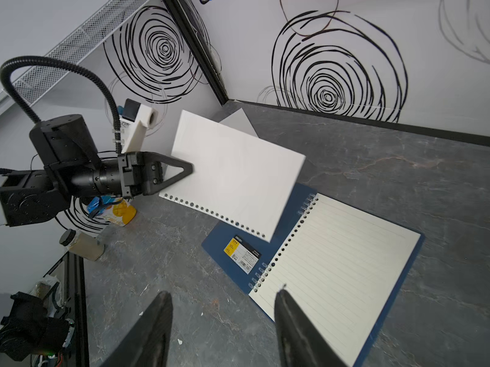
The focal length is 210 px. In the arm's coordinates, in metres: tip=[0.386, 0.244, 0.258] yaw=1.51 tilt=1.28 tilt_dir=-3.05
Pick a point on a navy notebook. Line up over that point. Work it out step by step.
Navy notebook: pixel (340, 256)
Going straight down, the gripper lands at: (310, 364)
Offset right in the image ≈ 0.074 m
Offset up in the image ≈ 0.112 m
Image right, in the arm's axes = (cos(yaw), sin(yaw)) = (cos(1.51), sin(1.51)) = (0.061, 0.998)
Image up, in the arm's axes = (-sin(yaw), cos(yaw)) = (-0.998, 0.061)
Move = offset right * image right + offset up * image up = 0.074 * (0.061, 0.998) + 0.112 * (-0.998, 0.061) = (-0.107, 0.081) m
New position = tip + move = (0.386, 0.244) + (-0.107, 0.081) = (0.279, 0.325) m
Length of the move = sqrt((-0.107)^2 + 0.081^2) = 0.134 m
Lined up before moving (within 0.02 m)? 0.134 >= 0.02, so no
